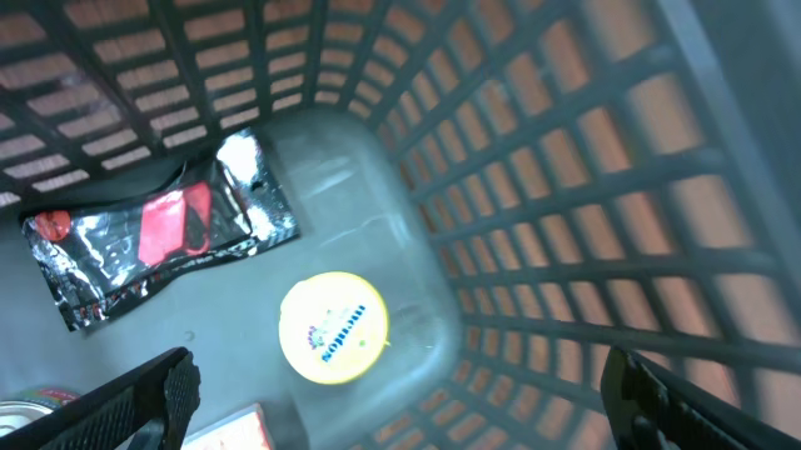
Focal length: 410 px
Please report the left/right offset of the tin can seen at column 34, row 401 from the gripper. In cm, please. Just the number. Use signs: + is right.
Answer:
-21.3
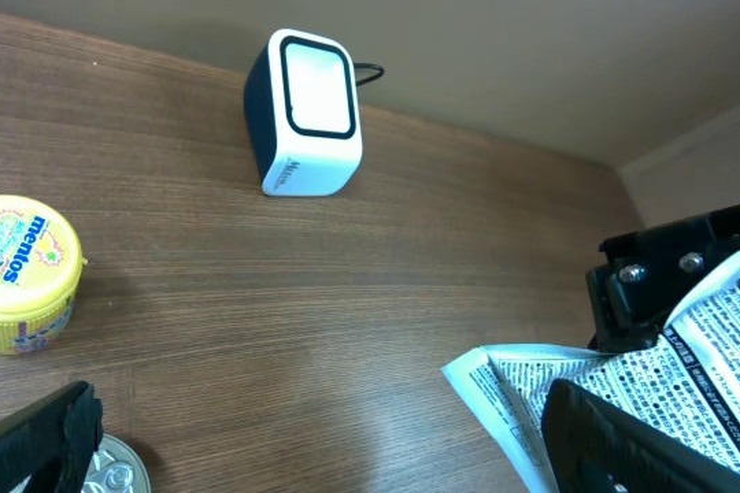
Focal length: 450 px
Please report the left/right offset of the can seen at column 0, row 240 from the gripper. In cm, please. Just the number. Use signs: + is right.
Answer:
-13.6
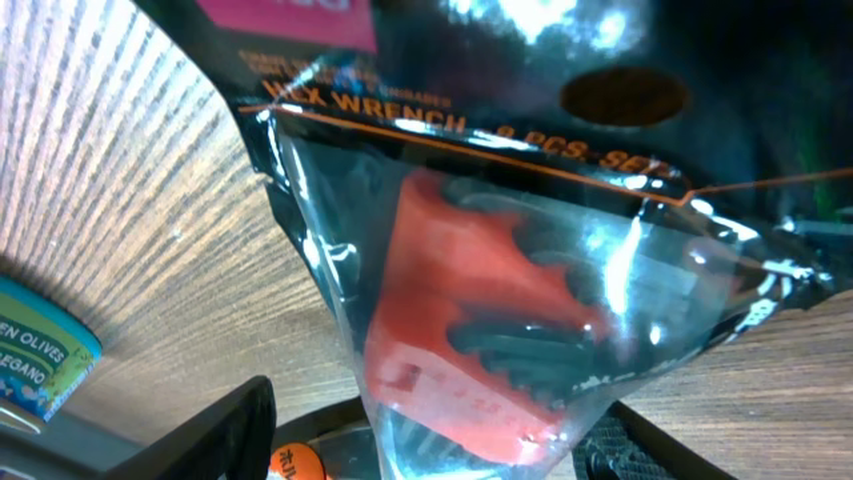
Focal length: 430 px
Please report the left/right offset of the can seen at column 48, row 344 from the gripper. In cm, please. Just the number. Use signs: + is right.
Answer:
-13.3
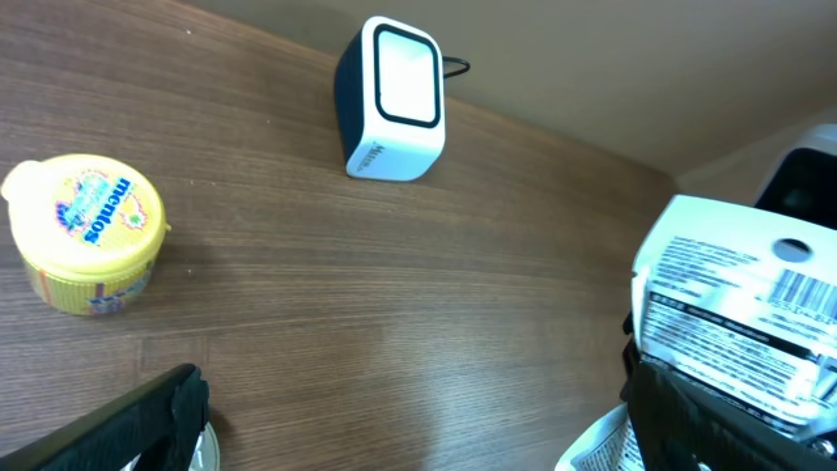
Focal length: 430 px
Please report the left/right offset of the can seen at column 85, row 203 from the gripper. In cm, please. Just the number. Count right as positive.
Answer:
-14.0
